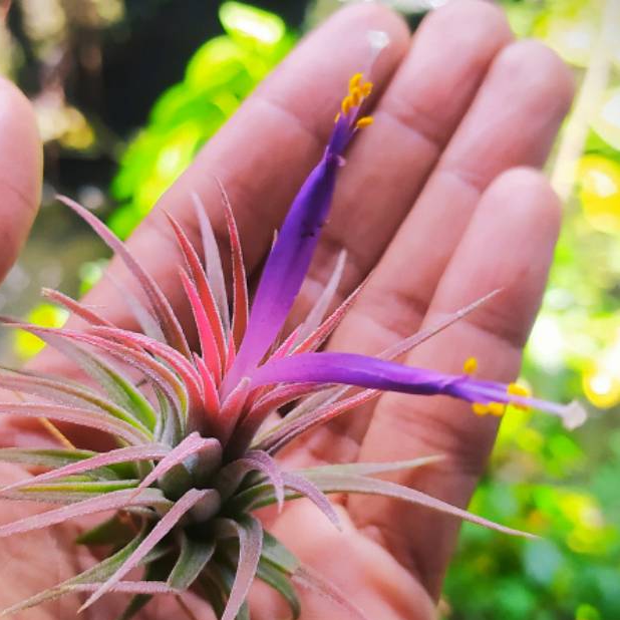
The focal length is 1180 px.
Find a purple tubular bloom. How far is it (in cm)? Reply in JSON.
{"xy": [402, 382], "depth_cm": 15.4}
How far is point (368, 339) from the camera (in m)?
0.226
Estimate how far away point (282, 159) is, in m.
0.226
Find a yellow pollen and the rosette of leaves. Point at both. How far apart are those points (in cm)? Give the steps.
Yellow pollen: pixel (355, 94), depth ~ 16.8 cm
Rosette of leaves: pixel (212, 420), depth ~ 17.0 cm
Offset across the image ~ 5.1 cm
Depth offset = 17.0 - 16.8 = 0.2 cm
Distance = sqrt(offset across the image**2 + depth offset**2) = sqrt(5.1**2 + 0.2**2) = 5.1 cm
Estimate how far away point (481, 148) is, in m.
0.231
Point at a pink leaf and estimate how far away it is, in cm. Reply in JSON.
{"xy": [57, 517], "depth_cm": 15.5}
